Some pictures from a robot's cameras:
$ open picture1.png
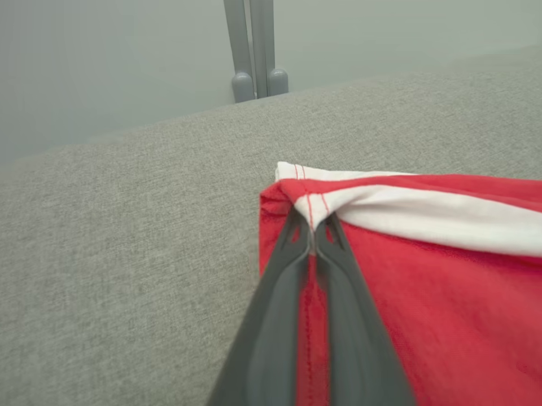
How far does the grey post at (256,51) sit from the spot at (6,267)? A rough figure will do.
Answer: 470 millimeters.
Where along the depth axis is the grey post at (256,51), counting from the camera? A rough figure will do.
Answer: 491 millimeters.
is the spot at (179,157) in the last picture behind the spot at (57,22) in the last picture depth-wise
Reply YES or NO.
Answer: NO.
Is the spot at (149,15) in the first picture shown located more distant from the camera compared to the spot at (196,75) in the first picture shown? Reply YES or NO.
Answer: NO.
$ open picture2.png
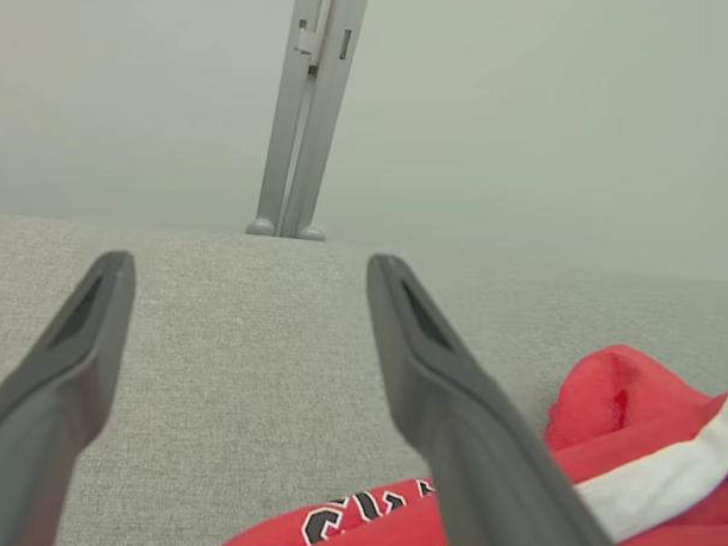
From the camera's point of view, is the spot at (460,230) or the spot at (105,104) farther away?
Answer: The spot at (460,230).
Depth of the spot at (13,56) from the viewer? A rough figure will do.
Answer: 581 millimeters.
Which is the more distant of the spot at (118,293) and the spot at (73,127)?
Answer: The spot at (73,127).
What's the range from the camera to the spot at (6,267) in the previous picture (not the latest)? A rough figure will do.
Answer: 155 millimeters.
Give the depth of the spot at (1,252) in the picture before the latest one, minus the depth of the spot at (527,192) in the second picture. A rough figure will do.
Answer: -702 millimeters.
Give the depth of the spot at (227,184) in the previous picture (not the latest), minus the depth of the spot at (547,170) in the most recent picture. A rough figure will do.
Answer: -673 millimeters.
